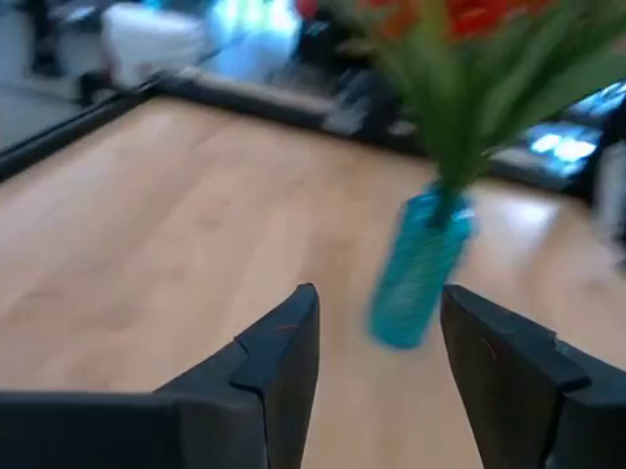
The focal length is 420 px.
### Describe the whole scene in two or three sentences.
A dark two-fingered gripper reaches over a light wooden tabletop toward a teal vase holding green stems and red-orange flowers. The table has a dark raised edge, and the blurry background includes a white container and some bright bluish light.

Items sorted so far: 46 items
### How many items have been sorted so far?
46 items

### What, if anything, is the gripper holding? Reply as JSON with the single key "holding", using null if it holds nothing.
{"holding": null}

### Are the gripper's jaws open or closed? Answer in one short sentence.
The gripper's jaws are open.

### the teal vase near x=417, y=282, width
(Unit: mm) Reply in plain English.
Looks like 48 mm.

